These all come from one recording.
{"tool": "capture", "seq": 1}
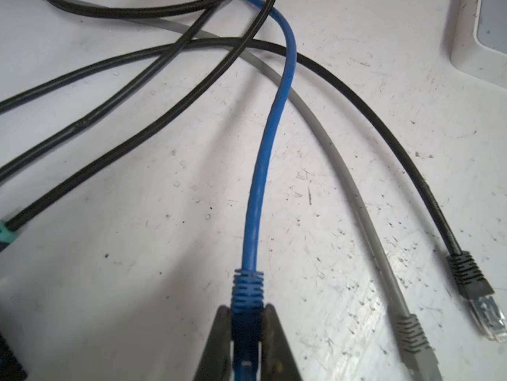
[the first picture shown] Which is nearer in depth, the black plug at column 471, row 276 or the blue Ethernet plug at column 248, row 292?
The blue Ethernet plug.

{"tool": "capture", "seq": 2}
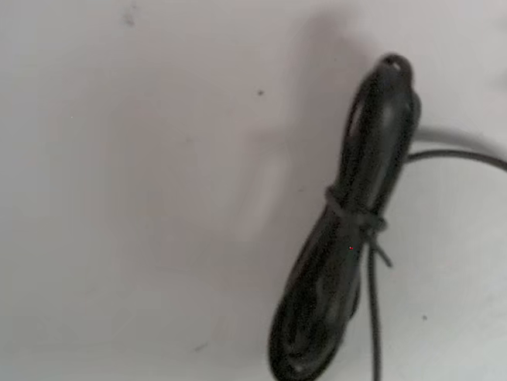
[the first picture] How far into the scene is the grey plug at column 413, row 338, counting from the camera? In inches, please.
About 5.4 inches.

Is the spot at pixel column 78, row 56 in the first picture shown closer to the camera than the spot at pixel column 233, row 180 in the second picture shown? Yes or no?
No.

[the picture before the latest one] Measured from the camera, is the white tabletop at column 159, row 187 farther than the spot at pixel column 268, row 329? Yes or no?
Yes.

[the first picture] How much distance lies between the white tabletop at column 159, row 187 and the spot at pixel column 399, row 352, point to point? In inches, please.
About 6.4 inches.

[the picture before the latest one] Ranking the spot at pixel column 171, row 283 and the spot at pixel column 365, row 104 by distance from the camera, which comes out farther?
The spot at pixel column 365, row 104.

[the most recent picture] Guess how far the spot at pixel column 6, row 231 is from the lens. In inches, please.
About 5.7 inches.

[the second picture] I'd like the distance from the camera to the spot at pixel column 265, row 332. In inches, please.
About 5.1 inches.

